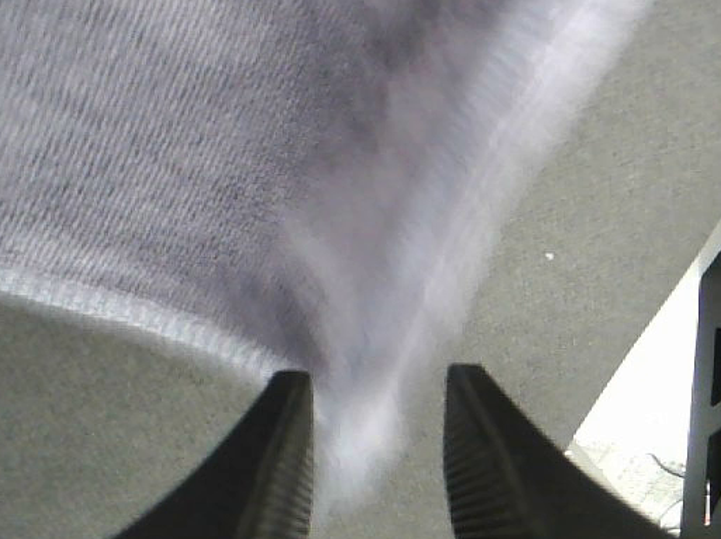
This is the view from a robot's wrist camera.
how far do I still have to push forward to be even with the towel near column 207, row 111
Roughly 43 mm.

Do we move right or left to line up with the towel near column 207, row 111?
Going by the photo, left.

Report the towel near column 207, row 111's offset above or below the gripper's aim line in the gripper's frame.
45 mm up relative to the gripper axis.

